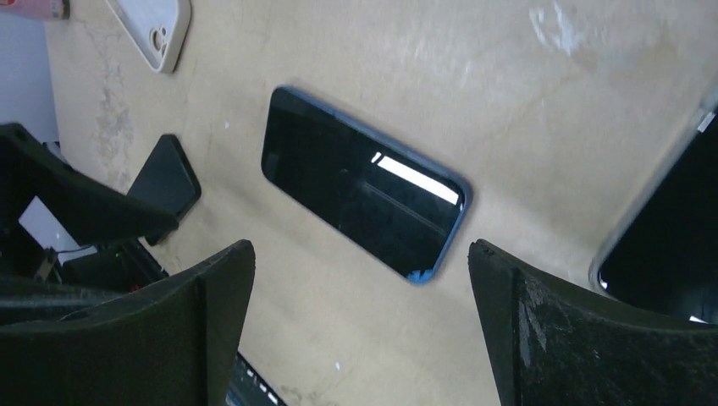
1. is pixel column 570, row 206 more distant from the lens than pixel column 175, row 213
No
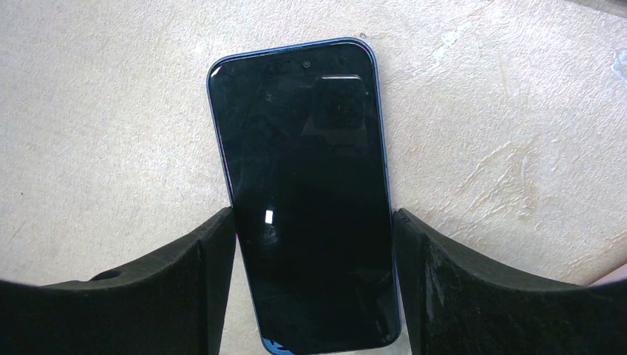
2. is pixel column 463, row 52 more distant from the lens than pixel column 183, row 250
Yes
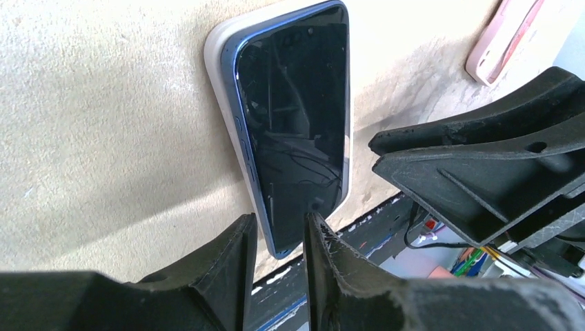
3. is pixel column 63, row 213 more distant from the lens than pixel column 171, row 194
No
